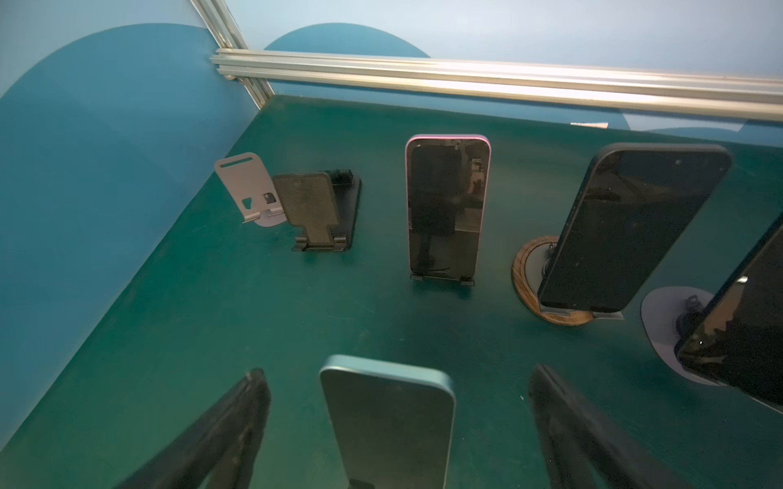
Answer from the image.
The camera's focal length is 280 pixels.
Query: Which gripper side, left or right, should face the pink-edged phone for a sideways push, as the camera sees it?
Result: Right
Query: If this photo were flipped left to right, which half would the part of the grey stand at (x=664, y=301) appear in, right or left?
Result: Left
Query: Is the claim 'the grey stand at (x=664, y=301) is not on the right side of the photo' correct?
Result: No
